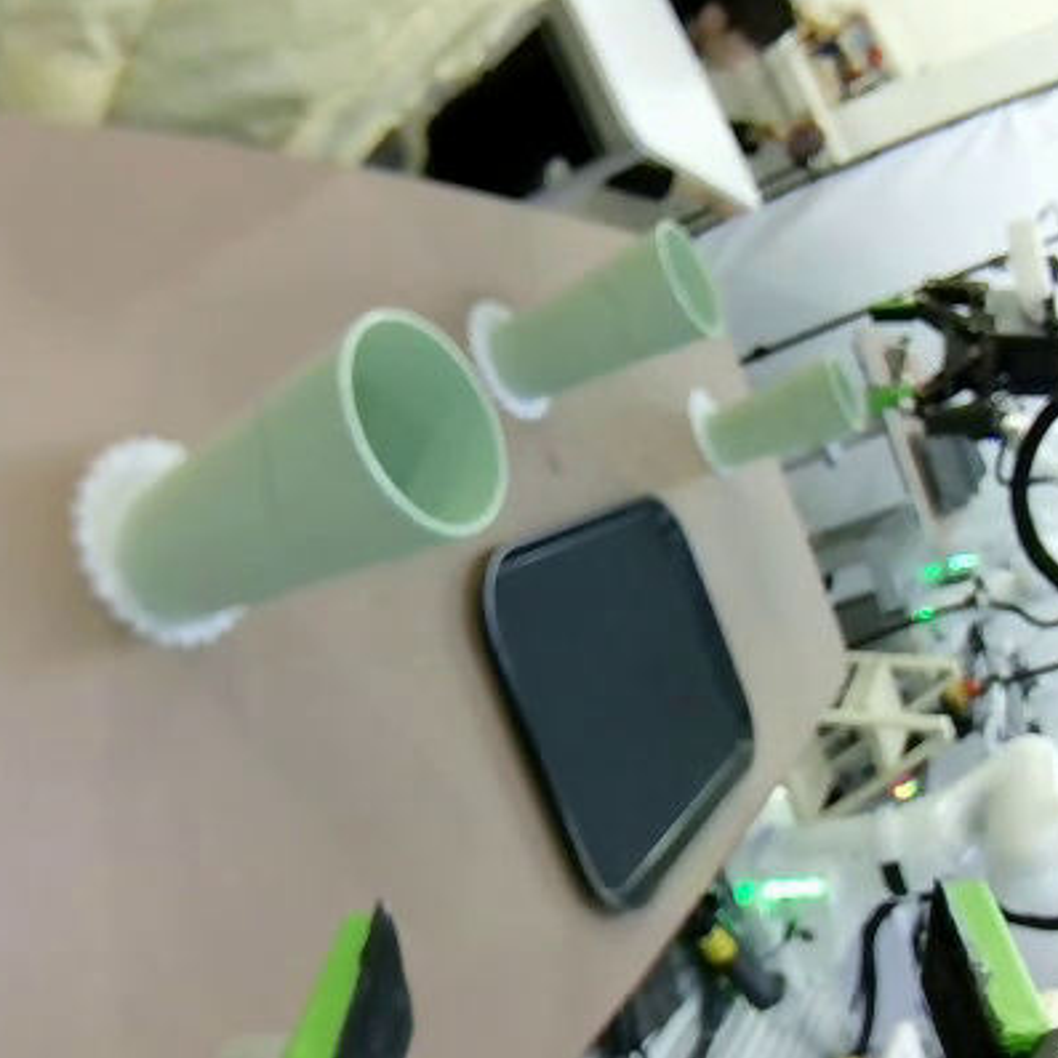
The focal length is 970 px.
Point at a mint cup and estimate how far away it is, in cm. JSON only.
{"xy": [366, 462], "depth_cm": 30.9}
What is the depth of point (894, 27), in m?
3.57
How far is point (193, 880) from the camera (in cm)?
37.6
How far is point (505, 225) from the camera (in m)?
0.80
